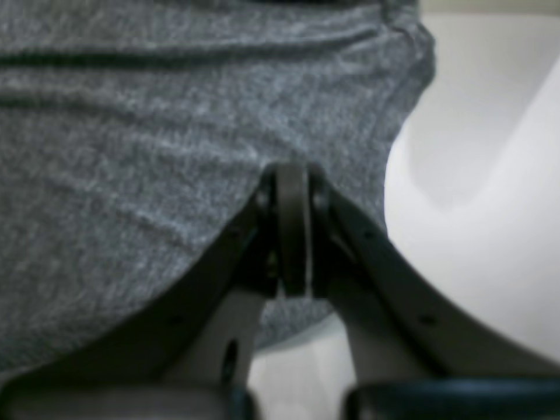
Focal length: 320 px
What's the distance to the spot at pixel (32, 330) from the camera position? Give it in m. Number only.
0.159
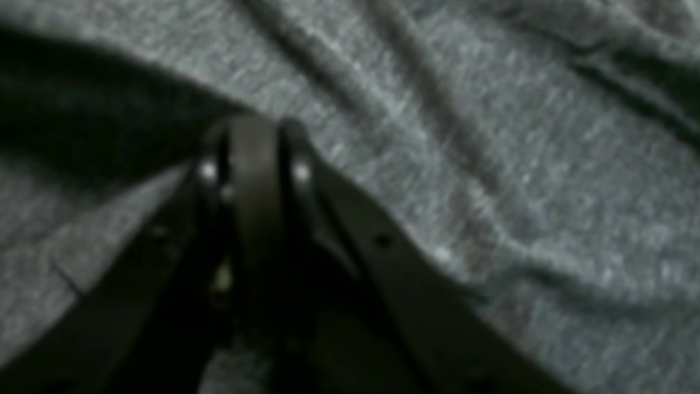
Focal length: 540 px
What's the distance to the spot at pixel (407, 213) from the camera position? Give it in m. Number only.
0.196
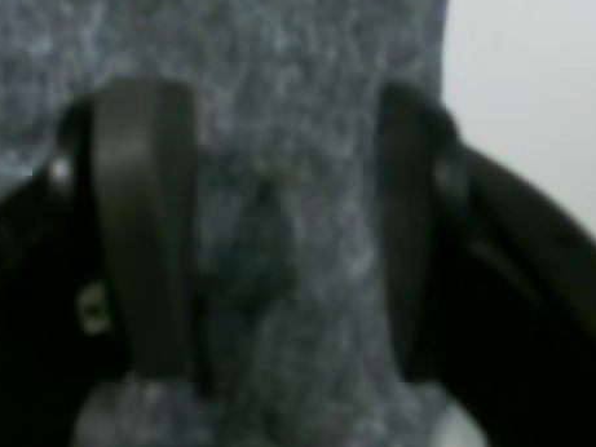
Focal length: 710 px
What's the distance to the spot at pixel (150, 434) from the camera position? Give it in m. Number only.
0.117
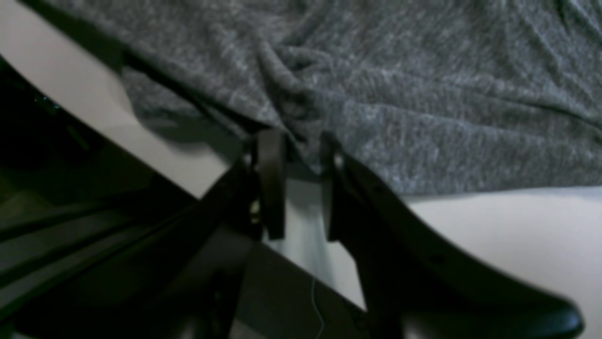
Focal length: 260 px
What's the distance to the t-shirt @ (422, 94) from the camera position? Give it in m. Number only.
0.134
